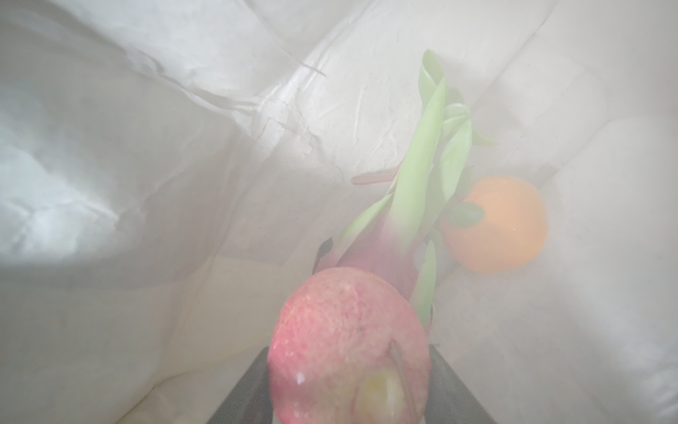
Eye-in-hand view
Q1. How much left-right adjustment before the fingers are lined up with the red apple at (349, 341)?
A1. right: 0.2 cm

